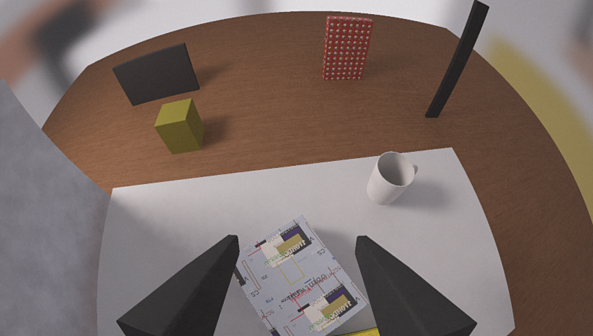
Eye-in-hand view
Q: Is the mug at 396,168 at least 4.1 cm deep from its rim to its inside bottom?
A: yep
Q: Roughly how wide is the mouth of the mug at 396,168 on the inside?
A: 7.1 cm
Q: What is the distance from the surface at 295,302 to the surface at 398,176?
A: 30.4 cm
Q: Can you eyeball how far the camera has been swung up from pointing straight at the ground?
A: 34 deg
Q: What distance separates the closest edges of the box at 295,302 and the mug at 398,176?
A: 14.0 cm
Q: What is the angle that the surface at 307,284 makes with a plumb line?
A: 90 deg
